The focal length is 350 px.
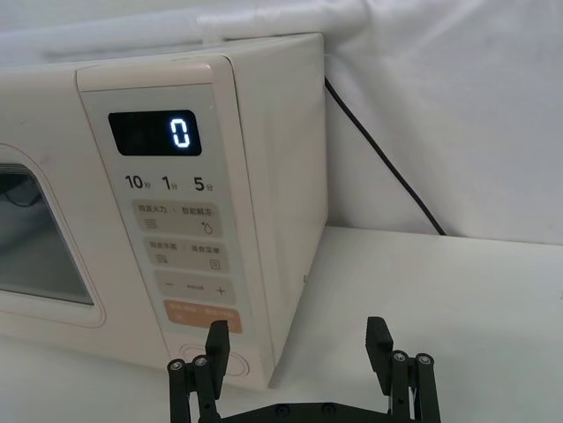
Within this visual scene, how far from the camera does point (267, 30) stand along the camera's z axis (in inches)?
15.95

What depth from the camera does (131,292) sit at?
253 millimetres

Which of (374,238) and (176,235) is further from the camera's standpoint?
(374,238)

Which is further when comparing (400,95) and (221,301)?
(400,95)

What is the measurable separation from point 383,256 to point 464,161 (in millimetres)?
149

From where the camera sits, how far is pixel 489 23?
33.7 cm

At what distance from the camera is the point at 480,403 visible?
25.7 cm

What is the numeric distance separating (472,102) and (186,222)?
1.105ft

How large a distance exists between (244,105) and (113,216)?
0.367 ft

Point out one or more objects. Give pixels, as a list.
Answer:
- black power cable [389,167]

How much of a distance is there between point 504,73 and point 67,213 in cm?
41.4

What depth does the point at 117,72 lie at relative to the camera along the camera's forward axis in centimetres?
17.4

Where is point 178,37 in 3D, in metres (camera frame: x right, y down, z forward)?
(-0.131, -0.222, 0.444)

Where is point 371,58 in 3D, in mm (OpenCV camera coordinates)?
(101, -171, 390)

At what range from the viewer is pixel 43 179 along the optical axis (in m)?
0.225

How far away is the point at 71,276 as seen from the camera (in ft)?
0.900

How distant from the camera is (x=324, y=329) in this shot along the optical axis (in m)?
0.338

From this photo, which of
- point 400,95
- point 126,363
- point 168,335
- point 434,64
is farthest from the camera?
point 400,95
